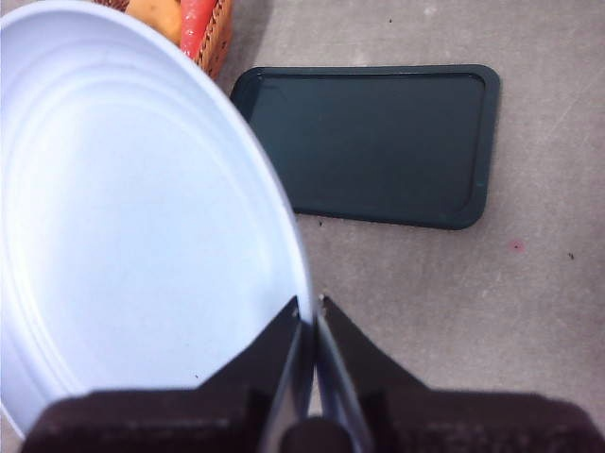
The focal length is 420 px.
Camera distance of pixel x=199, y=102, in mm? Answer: 139 millimeters.
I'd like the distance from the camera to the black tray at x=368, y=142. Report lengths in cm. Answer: 39.9 centimeters.
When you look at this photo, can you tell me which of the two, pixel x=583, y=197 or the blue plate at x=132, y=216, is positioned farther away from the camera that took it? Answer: Pixel x=583, y=197.
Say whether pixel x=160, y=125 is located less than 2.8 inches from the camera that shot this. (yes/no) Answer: No.
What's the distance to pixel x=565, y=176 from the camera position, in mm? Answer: 341 millimeters.
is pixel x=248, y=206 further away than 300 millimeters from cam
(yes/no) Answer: No.
